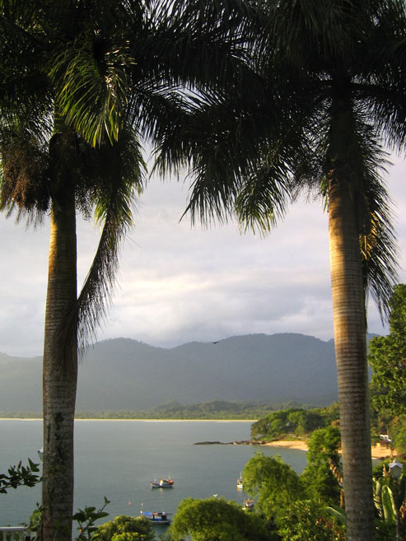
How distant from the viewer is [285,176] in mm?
8457

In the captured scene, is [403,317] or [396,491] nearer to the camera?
[396,491]

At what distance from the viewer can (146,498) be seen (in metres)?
71.4

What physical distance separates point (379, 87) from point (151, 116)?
10.4 ft

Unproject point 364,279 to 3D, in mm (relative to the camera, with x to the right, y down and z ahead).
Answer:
(2603, 146, 9030)

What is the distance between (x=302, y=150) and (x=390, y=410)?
581 inches

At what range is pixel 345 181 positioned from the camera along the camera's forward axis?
759 cm

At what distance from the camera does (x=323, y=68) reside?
7.64 metres

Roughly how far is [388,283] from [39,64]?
20.1 feet

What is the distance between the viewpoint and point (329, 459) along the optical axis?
72.1 feet

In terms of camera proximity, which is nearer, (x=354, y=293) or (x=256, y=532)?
(x=354, y=293)

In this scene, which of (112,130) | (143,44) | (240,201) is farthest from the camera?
(240,201)

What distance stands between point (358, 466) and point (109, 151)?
5.31 m

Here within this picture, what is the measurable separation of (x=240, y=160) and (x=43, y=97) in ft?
9.83

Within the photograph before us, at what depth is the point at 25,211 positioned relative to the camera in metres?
8.07

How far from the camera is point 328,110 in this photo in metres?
8.06

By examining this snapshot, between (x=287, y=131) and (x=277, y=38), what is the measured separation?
1386 mm

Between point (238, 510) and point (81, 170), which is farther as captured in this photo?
point (238, 510)

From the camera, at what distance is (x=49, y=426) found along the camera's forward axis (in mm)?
7112

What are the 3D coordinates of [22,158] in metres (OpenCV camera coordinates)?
(-2.48, -1.54, 7.62)

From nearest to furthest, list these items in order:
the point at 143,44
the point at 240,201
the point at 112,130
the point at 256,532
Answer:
the point at 112,130 → the point at 143,44 → the point at 240,201 → the point at 256,532

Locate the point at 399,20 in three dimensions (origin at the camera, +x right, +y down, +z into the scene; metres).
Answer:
(2.55, -3.26, 7.33)

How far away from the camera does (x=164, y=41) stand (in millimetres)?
7153
